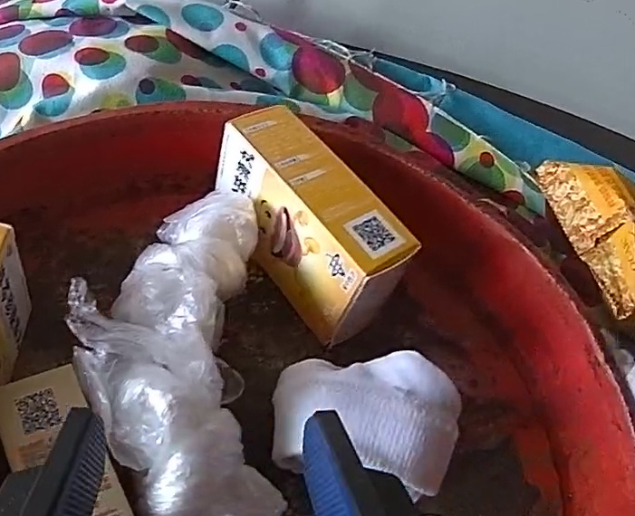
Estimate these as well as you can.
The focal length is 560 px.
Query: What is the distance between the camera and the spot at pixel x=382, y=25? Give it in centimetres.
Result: Around 38.2 cm
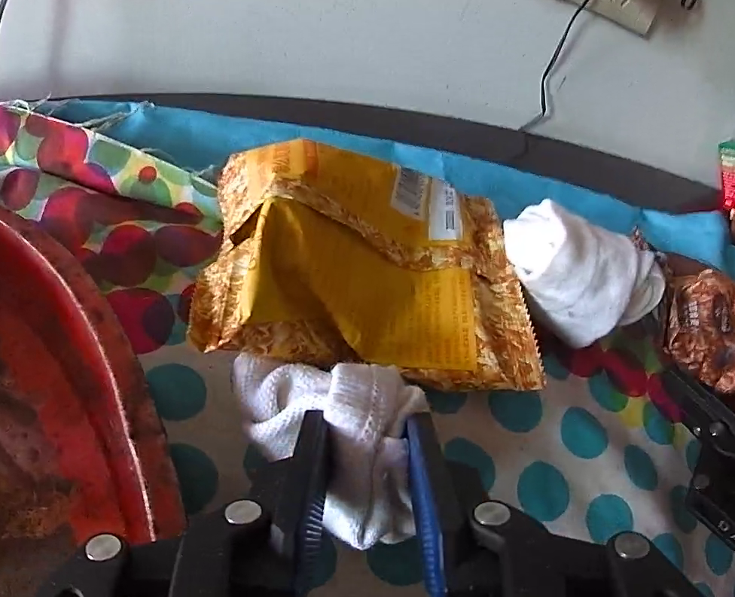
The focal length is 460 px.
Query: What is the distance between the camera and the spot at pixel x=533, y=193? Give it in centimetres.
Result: Around 27.4 cm
